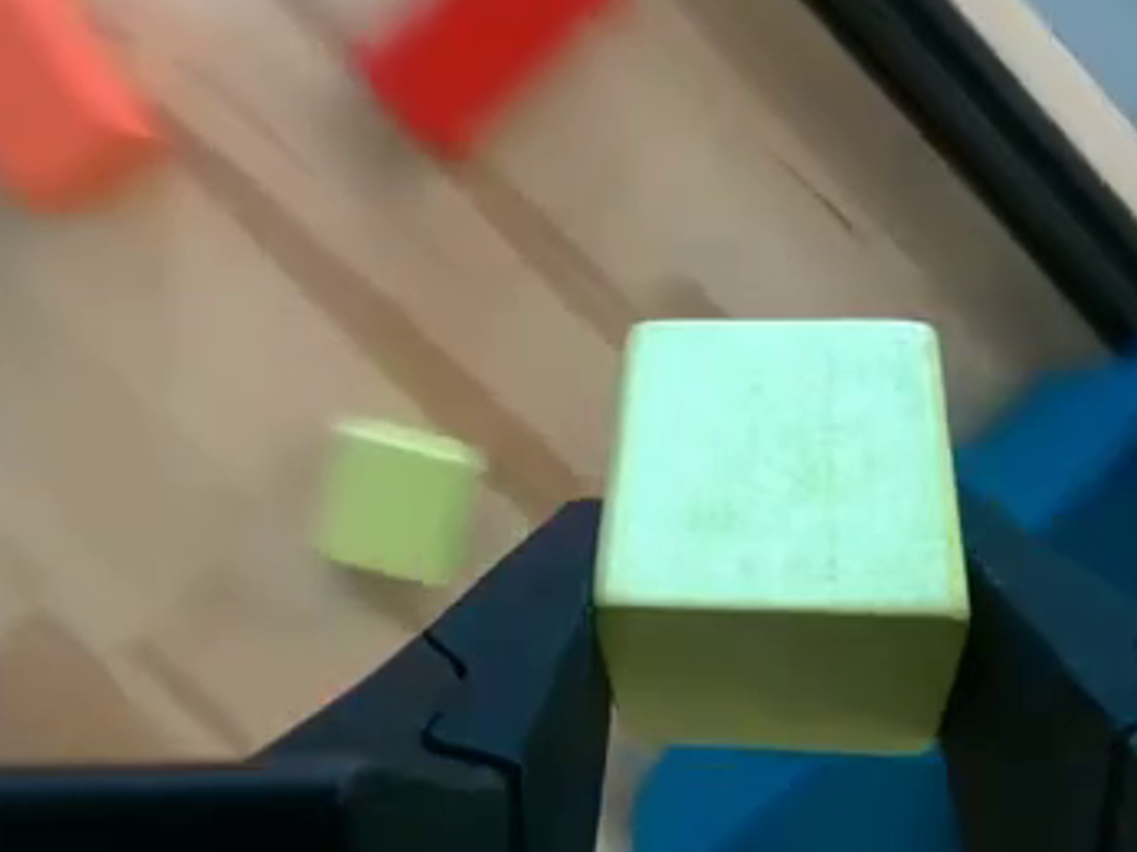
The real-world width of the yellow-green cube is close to 29 mm.
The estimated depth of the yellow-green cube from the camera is 83 mm.
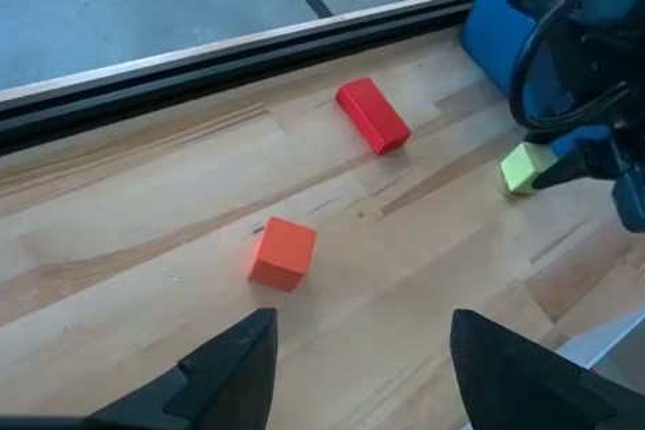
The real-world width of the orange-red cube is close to 31 mm.
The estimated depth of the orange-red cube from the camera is 255 mm.
